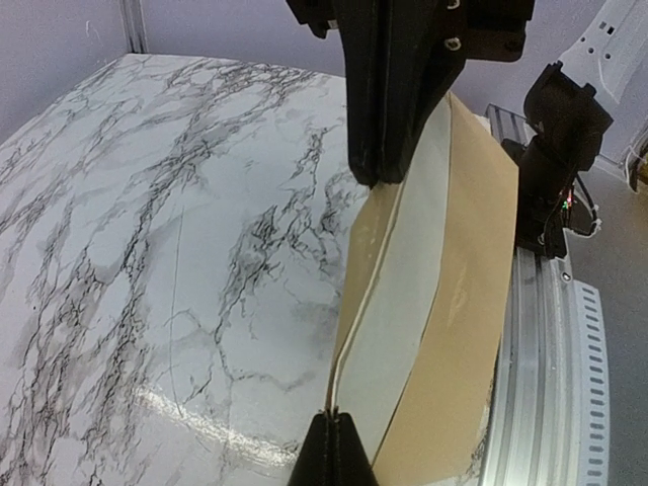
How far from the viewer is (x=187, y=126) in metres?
0.38

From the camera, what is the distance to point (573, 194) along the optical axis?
1.226ft

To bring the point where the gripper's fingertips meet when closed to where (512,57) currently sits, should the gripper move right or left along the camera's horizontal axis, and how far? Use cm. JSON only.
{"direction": "right", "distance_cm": 7.8}

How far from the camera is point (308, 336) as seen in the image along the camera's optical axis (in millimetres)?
235

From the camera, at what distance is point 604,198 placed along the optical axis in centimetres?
38.7

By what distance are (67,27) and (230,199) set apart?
536 millimetres

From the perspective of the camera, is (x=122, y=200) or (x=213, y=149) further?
(x=213, y=149)

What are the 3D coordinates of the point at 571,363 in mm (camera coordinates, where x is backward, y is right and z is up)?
(-235, 209, -99)

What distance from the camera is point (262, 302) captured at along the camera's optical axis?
9.75 inches

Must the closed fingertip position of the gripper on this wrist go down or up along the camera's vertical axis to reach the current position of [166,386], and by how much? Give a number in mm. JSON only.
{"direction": "down", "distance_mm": 39}

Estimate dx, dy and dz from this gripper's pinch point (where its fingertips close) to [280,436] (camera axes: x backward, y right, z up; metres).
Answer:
(-0.098, -0.032, -0.064)

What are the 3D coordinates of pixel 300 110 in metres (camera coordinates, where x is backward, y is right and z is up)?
(-0.411, -0.039, 0.177)

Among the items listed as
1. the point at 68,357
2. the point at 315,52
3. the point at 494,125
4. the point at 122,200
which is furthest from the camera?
the point at 315,52

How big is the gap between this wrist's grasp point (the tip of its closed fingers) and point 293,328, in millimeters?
147

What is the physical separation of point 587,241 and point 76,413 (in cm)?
52.2

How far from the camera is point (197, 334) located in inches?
8.91

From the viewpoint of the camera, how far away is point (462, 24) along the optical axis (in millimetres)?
102

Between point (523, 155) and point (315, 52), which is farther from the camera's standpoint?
point (315, 52)

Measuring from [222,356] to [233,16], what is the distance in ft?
1.92

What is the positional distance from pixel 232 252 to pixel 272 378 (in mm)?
109

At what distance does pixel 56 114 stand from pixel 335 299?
1.735 feet

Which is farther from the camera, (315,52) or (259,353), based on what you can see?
(315,52)

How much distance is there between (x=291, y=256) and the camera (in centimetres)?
27.4

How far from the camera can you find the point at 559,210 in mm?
326

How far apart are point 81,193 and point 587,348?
1.732 feet

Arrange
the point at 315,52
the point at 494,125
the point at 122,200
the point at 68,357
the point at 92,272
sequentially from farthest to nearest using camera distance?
the point at 315,52, the point at 494,125, the point at 122,200, the point at 92,272, the point at 68,357

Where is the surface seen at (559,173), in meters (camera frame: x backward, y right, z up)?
(-0.293, 0.236, 0.079)
